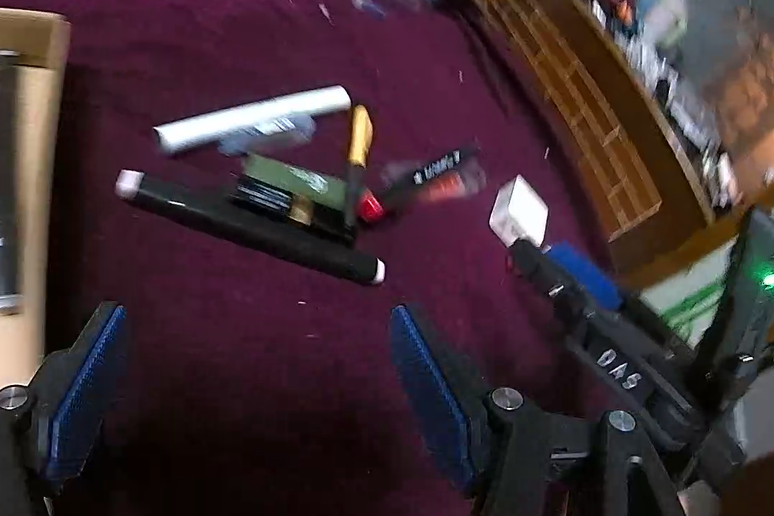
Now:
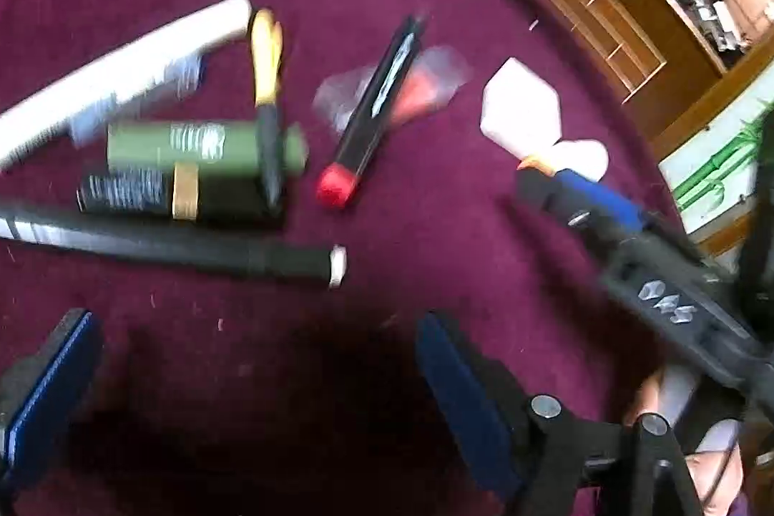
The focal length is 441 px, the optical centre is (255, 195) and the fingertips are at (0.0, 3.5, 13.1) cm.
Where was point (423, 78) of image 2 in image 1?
[455, 176]
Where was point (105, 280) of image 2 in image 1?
[229, 252]
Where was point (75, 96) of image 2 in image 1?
[229, 121]
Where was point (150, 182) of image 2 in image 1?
[277, 196]
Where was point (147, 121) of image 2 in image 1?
[271, 153]
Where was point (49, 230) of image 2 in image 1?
[197, 207]
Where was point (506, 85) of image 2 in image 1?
[511, 194]
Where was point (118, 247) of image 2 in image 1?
[247, 230]
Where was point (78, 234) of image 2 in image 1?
[217, 215]
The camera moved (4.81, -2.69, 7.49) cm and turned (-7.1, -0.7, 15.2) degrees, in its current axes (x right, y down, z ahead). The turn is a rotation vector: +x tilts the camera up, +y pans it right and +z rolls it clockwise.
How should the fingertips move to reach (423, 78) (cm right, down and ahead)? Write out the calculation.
Match in image 1: (455, 176)
Lens distortion: too large to triangulate
Estimated depth ≈ 22.2 cm
Right of the camera ≈ 9.1 cm
Down from the camera ≈ -6.4 cm
From the fingertips = (right, down, depth) − fingertips = (9.1, -6.4, 22.2) − (0.0, 3.5, 13.1) = (9.1, -9.9, 9.1) cm
Between the fingers? no
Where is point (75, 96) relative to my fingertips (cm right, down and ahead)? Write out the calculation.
Match in image 1: (229, 121)
Lens distortion: too large to triangulate
Estimated depth ≈ 16.7 cm
Right of the camera ≈ -7.4 cm
Down from the camera ≈ -4.1 cm
From the fingertips = (right, down, depth) − fingertips = (-7.4, -4.1, 16.7) − (0.0, 3.5, 13.1) = (-7.4, -7.6, 3.6) cm
Between the fingers? no
